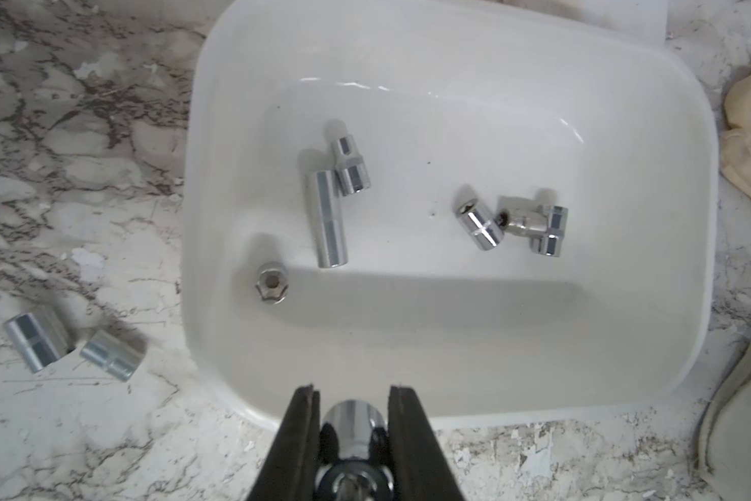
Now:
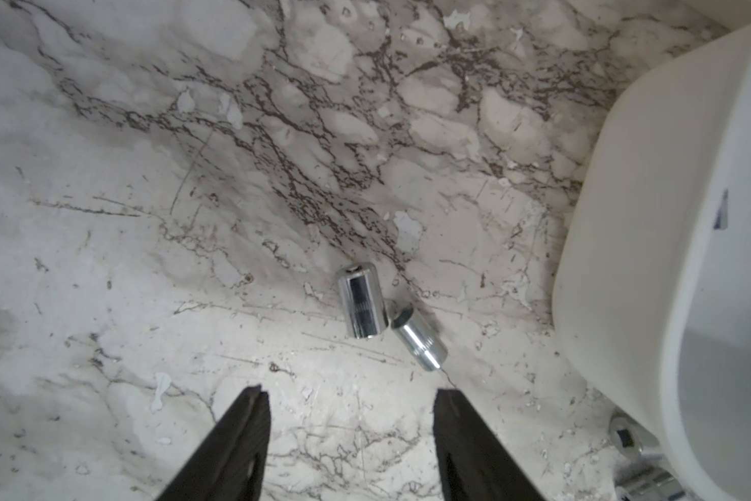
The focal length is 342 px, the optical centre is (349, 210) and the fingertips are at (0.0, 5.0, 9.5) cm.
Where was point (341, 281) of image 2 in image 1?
[7, 325]
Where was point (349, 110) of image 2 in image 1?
out of view
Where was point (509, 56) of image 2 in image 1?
[149, 89]
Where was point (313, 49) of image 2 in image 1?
out of view
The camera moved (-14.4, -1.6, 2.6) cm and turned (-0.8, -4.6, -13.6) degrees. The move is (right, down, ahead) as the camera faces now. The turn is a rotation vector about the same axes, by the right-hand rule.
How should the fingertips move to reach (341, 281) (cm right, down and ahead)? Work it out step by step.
Match in image 1: (7, 325)
Lens distortion: small
Without the rotation = (7, 325) rotated by (0.8, 4.6, 13.6) degrees = (44, 237)
Parallax in x = 44 - 341 = -297 px
Pixels from centre = 44 - 349 = -305 px
Depth = (focal length * move right - pixels from centre * move ahead) / parallax = (342 * (-14.4) - (-305) * 2.6) / (-297) = (-4924.8 - (-793)) / (-297) = -4131.8 / (-297) = 13.9 cm
Right of the camera ≈ -0.3 cm
Down from the camera ≈ 2.7 cm
Offset = (right, down, depth) - fingertips = (-0.3, 2.7, 13.9) - (0.0, 5.0, 9.5) = (-0.3, -2.3, 4.4) cm
Would closing now pinch that exact spot? no
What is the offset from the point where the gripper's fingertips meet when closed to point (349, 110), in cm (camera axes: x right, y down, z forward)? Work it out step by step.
Match in image 1: out of view, so can't triangulate
Depth by eye ≈ 14.8 cm
Right of the camera ≈ 0.0 cm
Down from the camera ≈ -4.1 cm
Offset = (right, down, depth) - fingertips = (0.0, -4.1, 14.8) - (0.0, 5.0, 9.5) = (0.0, -9.1, 5.3) cm
Would closing now pinch that exact spot? no
